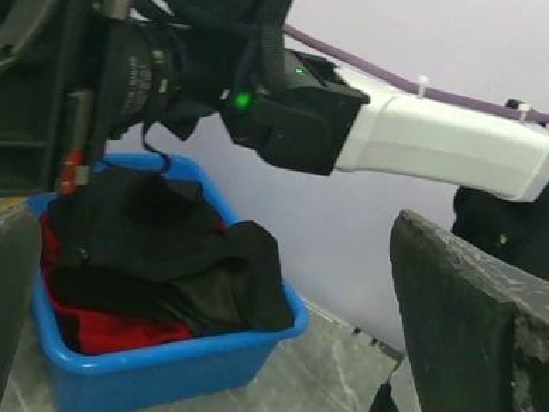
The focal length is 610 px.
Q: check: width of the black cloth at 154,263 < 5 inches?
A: No
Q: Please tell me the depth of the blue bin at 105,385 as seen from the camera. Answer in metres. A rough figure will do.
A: 0.62
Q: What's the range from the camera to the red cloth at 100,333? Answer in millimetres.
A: 596
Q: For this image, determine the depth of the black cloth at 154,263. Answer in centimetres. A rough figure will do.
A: 65
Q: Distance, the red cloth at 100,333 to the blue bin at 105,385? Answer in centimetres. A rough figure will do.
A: 7
